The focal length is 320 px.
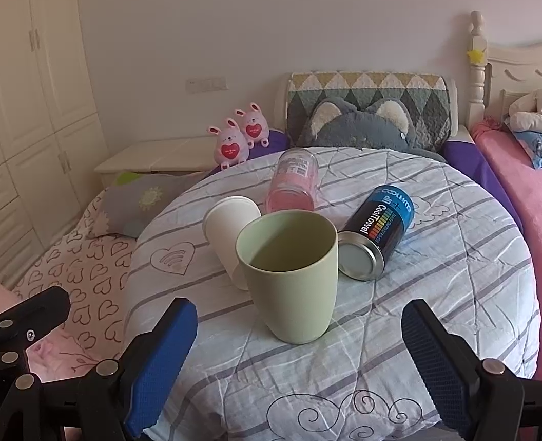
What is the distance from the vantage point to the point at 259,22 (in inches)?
50.27

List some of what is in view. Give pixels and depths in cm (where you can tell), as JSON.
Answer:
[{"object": "round table", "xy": [457, 280], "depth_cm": 29.4}, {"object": "white paper cup", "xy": [229, 232]}, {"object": "pale green cup", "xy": [288, 276], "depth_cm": 21.1}, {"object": "blue-black can", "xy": [376, 232], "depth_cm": 30.7}, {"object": "pink jar", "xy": [292, 181], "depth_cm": 41.4}]

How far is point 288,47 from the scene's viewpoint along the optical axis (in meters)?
1.304

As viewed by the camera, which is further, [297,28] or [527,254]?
[297,28]

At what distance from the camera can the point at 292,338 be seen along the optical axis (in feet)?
0.871

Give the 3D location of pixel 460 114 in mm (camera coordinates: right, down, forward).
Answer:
(823, -471, 1156)

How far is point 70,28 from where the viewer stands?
1501 mm

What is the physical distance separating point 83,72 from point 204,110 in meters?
1.026

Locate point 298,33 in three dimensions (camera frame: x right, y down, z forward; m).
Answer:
(0.111, -0.843, 1.249)

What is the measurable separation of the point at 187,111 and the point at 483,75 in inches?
59.66

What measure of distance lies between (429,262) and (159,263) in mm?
333

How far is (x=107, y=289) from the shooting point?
102.3cm

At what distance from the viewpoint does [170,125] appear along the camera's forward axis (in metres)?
1.781

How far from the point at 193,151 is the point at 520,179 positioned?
4.709ft

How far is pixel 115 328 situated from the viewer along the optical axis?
86.6 cm

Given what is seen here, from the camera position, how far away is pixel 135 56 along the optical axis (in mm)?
1591

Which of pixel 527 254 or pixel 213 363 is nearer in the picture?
pixel 213 363

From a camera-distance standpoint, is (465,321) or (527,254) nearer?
(465,321)
